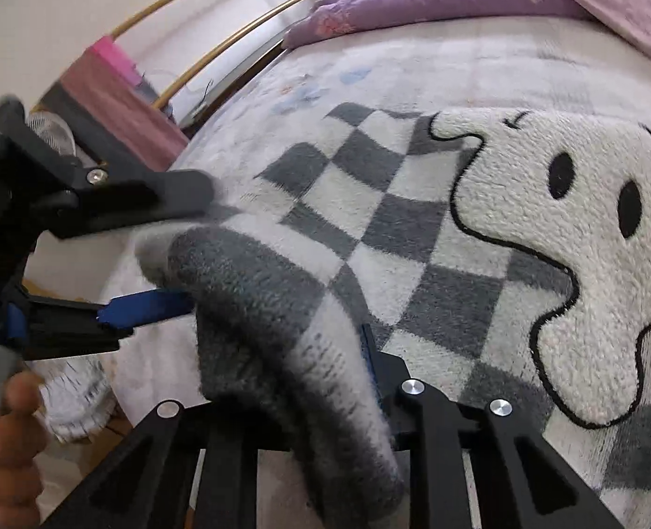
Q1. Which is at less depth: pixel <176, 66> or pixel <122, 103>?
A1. Pixel <122, 103>

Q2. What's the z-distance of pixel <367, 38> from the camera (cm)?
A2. 50.8 centimeters

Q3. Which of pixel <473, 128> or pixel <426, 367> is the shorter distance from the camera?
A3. Pixel <426, 367>

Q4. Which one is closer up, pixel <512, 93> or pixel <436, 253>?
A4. Pixel <436, 253>

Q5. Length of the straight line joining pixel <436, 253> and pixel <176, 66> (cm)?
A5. 187.0 centimeters

